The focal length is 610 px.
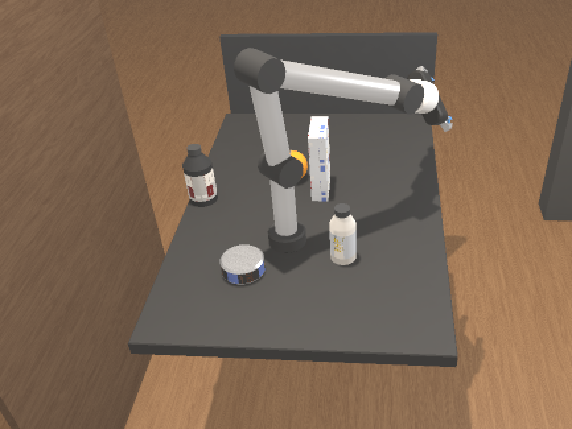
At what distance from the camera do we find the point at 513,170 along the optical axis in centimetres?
270.3

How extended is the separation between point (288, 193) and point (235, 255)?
0.159 meters

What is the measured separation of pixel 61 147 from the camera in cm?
143.1

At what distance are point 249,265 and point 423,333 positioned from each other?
0.348 meters

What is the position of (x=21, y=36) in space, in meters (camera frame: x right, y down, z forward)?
(-0.532, -0.359, 1.276)

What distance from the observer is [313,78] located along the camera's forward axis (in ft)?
3.436

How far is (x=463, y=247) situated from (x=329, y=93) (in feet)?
4.646

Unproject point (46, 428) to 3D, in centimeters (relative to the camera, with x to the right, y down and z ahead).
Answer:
(-53.2, 47.7, 137.3)

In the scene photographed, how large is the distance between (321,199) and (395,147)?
0.290 meters

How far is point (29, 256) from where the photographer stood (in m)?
1.305

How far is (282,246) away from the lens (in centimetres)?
122.1

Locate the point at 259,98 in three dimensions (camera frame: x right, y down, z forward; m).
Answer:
(-0.044, -0.194, 1.032)

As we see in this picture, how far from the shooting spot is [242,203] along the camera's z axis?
1.383 metres

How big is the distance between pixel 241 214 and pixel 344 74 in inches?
16.43

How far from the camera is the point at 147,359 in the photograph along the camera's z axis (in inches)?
77.36

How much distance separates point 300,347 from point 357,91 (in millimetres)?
464

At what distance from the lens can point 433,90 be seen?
1.247 meters

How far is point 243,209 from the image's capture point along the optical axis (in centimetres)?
136.7
